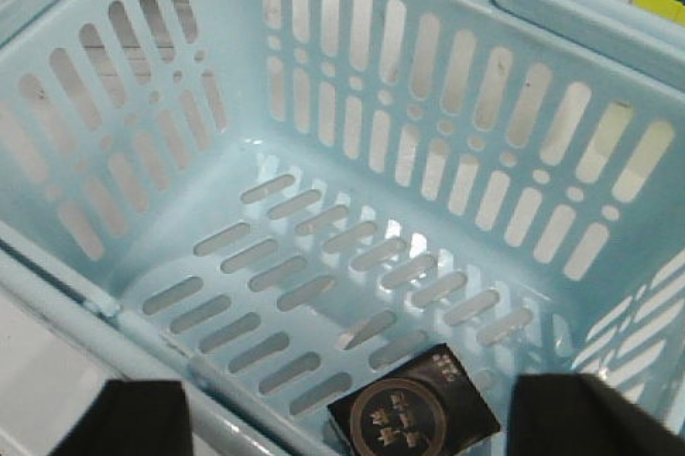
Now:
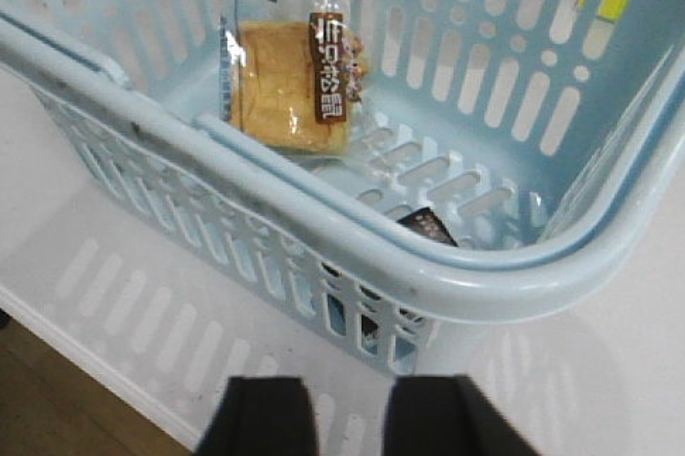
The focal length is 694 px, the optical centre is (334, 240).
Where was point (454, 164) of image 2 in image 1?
[471, 281]
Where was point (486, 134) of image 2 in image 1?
[506, 251]
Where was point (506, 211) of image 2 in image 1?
[528, 336]
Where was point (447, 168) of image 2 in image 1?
[464, 285]
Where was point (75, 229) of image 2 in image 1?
[73, 359]
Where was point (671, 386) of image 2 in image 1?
out of view
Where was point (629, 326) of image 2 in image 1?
out of view
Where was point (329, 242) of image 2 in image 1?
out of view
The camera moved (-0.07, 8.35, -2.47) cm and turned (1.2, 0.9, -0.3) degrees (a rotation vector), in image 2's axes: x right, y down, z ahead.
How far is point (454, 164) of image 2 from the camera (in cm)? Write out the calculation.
Match in image 1: (471, 281)
Lens distortion: small
Corrected for the turn = (471, 281) rotated by (-1.2, -0.9, 0.3) degrees = (460, 296)
Disparity in y = 296 − 164 = 132 px
Pixels from centre = 296 − 240 = 56 px
Depth = (focal length × move down − pixels from centre × move ahead) ÷ disparity = (694 × 8.35 − 56 × (-2.47)) ÷ 132 = (5794.9 − (-138.32)) ÷ 132 = 5933.22 ÷ 132 = 44.9 cm
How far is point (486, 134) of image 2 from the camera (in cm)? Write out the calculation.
Match in image 1: (506, 251)
Lens distortion: small
Corrected for the turn = (506, 251) rotated by (-1.2, -0.9, 0.3) degrees = (494, 266)
Disparity in y = 266 − 134 = 132 px
Pixels from centre = 266 − 240 = 26 px
Depth = (focal length × move down − pixels from centre × move ahead) ÷ disparity = (694 × 8.35 − 26 × (-2.47)) ÷ 132 = (5794.9 − (-64.22)) ÷ 132 = 5859.12 ÷ 132 = 44.4 cm
